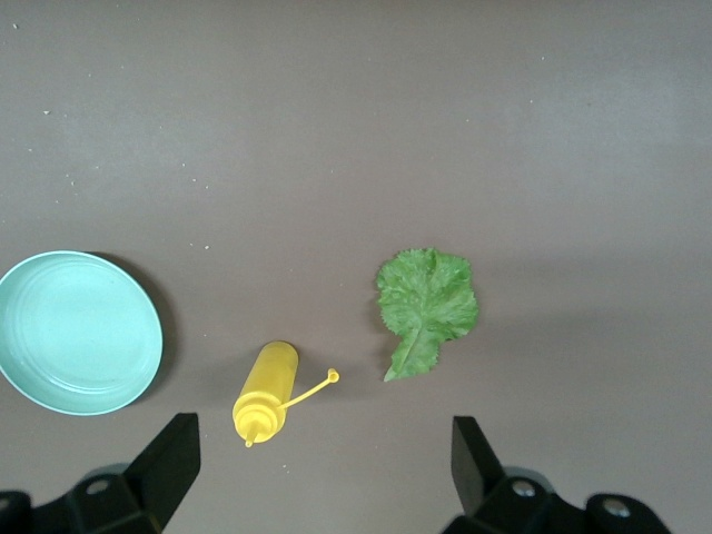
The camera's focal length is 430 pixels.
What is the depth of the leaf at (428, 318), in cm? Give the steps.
Real span ≈ 13.9 cm
Edge pixels: (423, 249), (433, 366)
Span in the image = √((433 - 423)² + (366 - 249)²) = 117 px
Distance = focal length × real span / span in the image = 430 × 13.9 / 117 = 51.1 cm
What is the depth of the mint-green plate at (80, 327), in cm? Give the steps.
Real span ≈ 19.5 cm
Edge pixels: (81, 253), (81, 414)
Span in the image = 414 - 253 = 161 px
Distance = focal length × real span / span in the image = 430 × 19.5 / 161 = 52.1 cm
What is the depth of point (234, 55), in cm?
45.9
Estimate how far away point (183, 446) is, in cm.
13.5
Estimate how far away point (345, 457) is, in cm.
55.0
